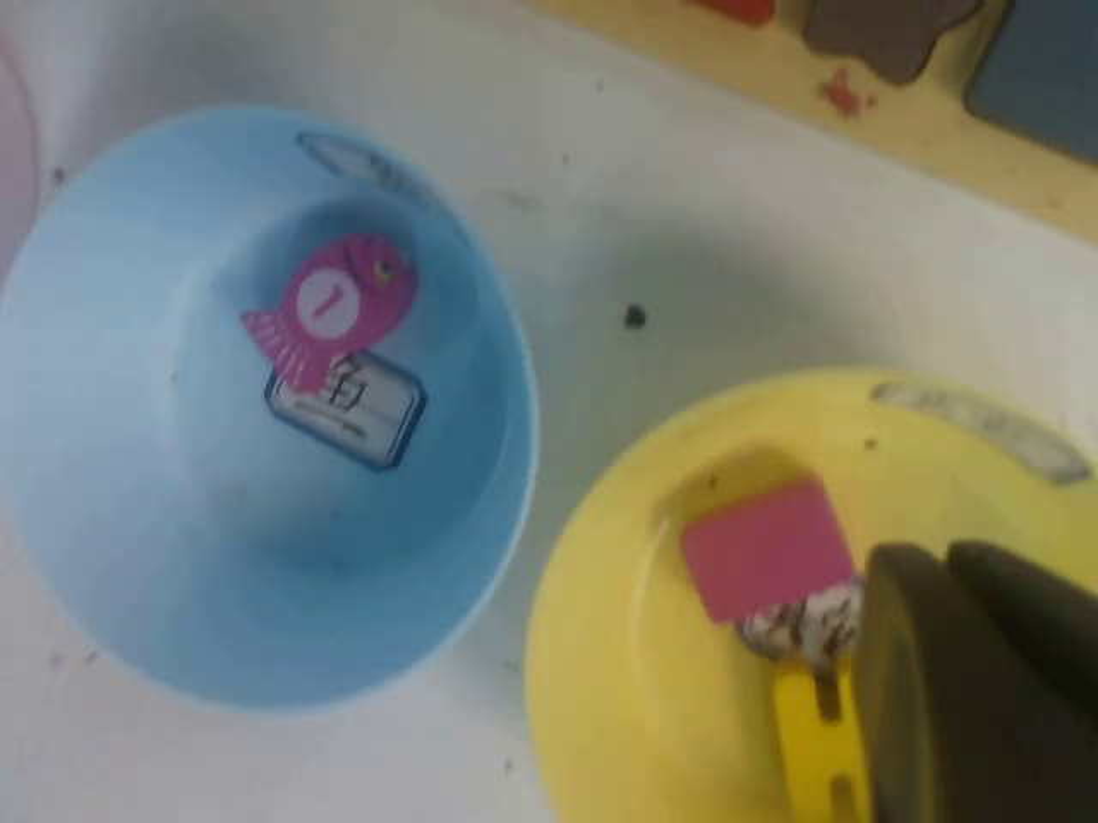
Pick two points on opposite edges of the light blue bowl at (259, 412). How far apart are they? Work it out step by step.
Physical span ~ 12.3 cm
Edge pixels: (269, 110), (269, 707)
Span in the image = 707 - 110 = 597 px
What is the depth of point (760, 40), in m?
0.22
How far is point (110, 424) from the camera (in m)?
0.25
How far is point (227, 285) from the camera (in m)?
0.26
